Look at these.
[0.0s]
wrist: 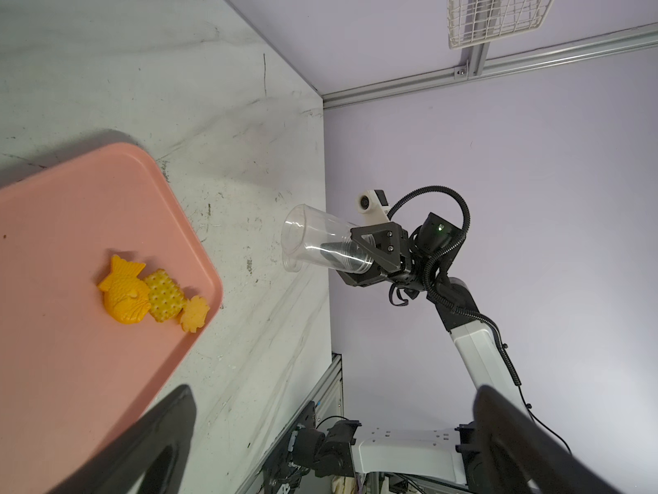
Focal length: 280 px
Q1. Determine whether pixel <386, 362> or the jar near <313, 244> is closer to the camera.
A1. The jar near <313, 244>.

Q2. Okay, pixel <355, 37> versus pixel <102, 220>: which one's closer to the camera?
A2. Pixel <102, 220>.

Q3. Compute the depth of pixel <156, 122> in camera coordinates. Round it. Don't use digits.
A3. Thirty-two centimetres.

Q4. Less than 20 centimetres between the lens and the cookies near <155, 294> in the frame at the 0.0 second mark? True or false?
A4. False.

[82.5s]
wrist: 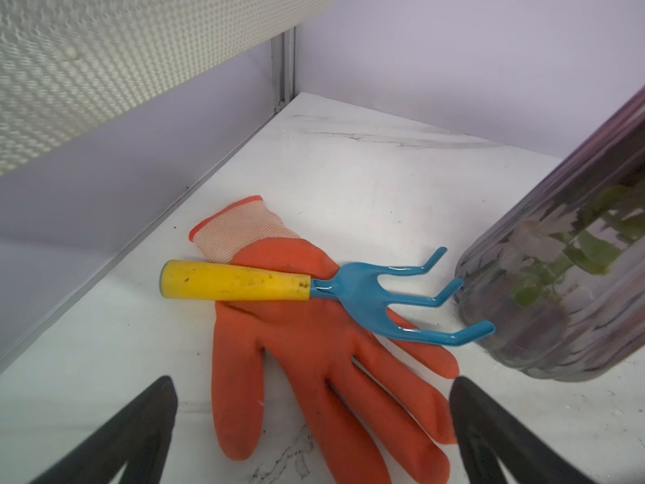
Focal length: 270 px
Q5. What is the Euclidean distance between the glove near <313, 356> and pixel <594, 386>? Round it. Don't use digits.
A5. Nineteen centimetres.

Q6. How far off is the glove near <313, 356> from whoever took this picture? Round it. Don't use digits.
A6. Sixteen centimetres.

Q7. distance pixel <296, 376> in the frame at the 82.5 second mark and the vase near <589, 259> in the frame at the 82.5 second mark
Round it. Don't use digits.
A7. Sixteen centimetres.

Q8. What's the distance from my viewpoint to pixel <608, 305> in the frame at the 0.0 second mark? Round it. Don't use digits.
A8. Sixty-one centimetres.

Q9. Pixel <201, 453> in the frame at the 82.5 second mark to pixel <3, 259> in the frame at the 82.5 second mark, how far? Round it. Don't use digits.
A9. Nineteen centimetres.

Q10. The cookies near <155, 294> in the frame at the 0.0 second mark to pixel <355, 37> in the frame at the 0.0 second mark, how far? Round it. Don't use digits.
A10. Fifty-six centimetres.

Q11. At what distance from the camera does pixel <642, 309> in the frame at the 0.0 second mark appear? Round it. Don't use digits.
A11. Fifty-nine centimetres.

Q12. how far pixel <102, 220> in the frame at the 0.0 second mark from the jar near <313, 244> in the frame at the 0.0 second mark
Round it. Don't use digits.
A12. Twenty-one centimetres.

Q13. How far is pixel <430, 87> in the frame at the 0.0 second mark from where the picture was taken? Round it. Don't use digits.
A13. Seventy-two centimetres.

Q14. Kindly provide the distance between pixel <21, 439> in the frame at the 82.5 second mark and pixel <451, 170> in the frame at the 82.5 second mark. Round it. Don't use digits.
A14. Forty-one centimetres.

